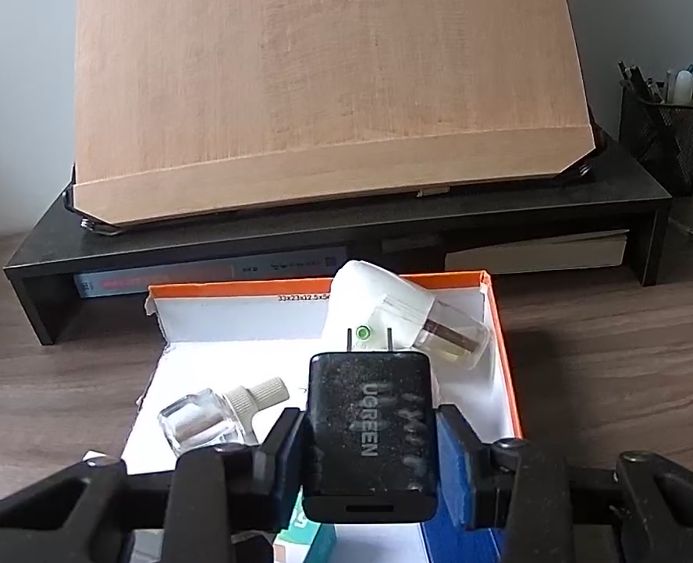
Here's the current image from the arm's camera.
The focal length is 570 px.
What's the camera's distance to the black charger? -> About 5.2 inches
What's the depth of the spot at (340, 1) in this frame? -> About 15.6 inches
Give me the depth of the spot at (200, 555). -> About 2.5 inches
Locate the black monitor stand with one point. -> (363, 226)
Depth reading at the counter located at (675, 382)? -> About 12.7 inches
